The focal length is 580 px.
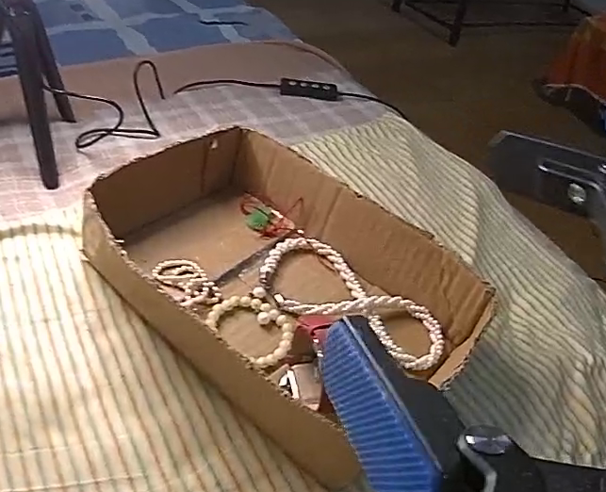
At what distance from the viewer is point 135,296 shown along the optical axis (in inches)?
14.40

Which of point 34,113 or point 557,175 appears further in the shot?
point 34,113

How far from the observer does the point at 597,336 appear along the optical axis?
473mm

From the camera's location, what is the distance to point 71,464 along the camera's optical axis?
0.969ft

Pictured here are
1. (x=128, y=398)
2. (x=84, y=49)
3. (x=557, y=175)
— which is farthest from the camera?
(x=84, y=49)

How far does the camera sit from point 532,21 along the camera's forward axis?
246.8 cm

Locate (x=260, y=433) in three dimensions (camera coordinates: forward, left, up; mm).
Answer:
(345, 21, -114)

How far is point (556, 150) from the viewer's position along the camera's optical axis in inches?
6.40

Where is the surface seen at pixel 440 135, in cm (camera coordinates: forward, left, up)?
(145.0, -36.2, 26.8)

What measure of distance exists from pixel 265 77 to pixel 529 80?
1.496 metres

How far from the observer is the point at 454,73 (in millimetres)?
1785

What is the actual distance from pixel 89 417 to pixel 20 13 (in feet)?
1.082

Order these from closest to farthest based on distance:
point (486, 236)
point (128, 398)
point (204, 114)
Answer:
point (128, 398), point (486, 236), point (204, 114)

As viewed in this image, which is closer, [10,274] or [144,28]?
[10,274]

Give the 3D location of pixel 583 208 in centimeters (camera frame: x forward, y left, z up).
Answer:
(15.2, -8.1, 0.7)

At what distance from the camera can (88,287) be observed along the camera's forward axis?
39.5 cm

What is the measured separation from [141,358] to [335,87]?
447mm

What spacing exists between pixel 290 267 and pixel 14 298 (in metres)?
0.208

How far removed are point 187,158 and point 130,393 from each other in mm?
198

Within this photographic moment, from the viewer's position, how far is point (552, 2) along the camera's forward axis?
2873 mm

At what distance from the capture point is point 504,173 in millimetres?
176

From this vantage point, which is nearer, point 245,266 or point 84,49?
point 245,266

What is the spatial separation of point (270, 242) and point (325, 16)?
1.699 meters
